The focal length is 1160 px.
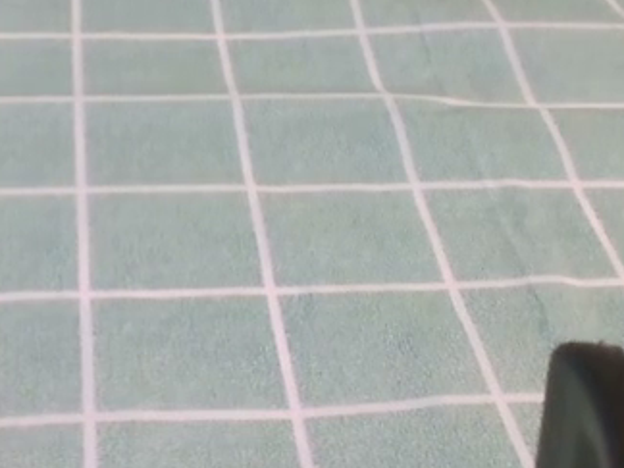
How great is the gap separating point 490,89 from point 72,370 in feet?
0.563

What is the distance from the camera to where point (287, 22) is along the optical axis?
385mm

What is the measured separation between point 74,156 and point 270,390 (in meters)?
0.095

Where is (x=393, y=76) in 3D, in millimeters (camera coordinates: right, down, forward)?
(26, -50, 372)

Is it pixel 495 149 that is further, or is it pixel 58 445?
pixel 495 149

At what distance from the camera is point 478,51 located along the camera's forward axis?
1.269 feet

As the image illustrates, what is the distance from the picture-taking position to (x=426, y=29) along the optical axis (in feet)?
1.285

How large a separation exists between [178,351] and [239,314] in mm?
20

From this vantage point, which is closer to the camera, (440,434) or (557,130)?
(440,434)

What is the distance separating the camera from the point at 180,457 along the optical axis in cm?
25.4

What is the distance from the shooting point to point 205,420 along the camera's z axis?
0.262m

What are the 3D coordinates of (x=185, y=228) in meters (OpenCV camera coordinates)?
(-0.033, -0.001, 0.306)

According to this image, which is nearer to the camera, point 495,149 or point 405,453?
point 405,453

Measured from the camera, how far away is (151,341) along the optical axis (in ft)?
0.906

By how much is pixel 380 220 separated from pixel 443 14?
4.34 inches

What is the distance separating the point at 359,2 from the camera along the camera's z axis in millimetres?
398

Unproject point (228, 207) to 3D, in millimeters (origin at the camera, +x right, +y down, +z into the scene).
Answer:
(-23, -7, 315)

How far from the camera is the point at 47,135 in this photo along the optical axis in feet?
1.070

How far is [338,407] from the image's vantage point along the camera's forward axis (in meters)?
0.271

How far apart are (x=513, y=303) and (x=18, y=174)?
135 mm

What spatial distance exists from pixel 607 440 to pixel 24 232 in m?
0.222
